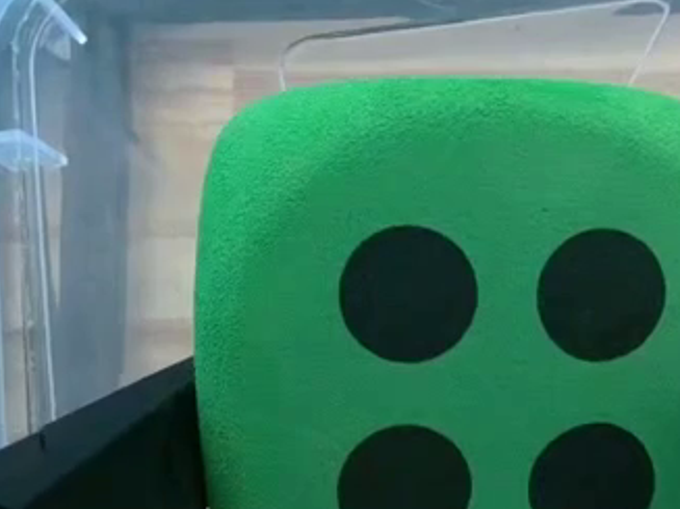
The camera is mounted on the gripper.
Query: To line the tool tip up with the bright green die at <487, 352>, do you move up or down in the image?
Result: Up from the camera's view.
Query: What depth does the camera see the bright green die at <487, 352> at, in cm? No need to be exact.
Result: 9 cm from the camera.
